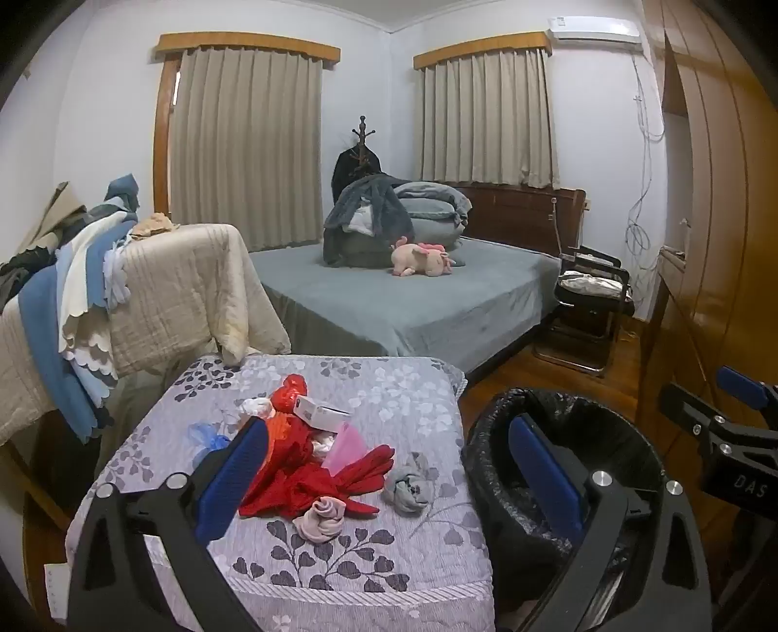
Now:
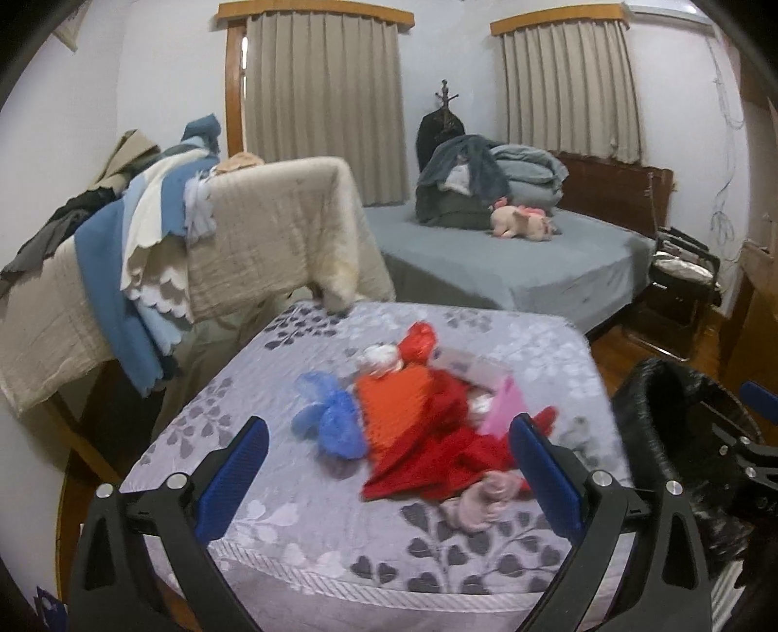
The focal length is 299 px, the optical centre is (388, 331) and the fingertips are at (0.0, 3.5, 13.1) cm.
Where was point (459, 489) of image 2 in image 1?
[302, 510]
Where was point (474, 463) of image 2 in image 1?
[309, 490]
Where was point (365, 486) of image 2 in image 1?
[240, 507]
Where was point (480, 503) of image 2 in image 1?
[316, 520]
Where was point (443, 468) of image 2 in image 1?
[287, 494]
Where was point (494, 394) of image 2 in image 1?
[336, 436]
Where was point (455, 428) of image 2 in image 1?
[302, 463]
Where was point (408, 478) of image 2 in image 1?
[265, 501]
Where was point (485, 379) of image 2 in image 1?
[324, 425]
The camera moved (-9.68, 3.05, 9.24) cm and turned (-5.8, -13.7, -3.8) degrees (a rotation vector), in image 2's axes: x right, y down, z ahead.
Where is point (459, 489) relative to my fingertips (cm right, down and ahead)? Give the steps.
Match in image 1: (302, 510)
Lens distortion: too large to triangulate
Depth by eye ≈ 22.2 cm
Right of the camera ≈ 6.0 cm
Down from the camera ≈ 13.4 cm
From the fingertips = (right, down, depth) − fingertips = (6.0, 13.4, 22.2) − (0.0, 3.5, 13.1) = (6.0, 9.9, 9.1) cm
Between the fingers? no
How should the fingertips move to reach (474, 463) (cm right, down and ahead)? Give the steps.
Match in image 1: (309, 490)
Lens distortion: too large to triangulate
Depth by eye ≈ 22.9 cm
Right of the camera ≈ 7.3 cm
Down from the camera ≈ 11.2 cm
From the fingertips = (right, down, depth) − fingertips = (7.3, 11.2, 22.9) − (0.0, 3.5, 13.1) = (7.3, 7.7, 9.8) cm
Between the fingers? no
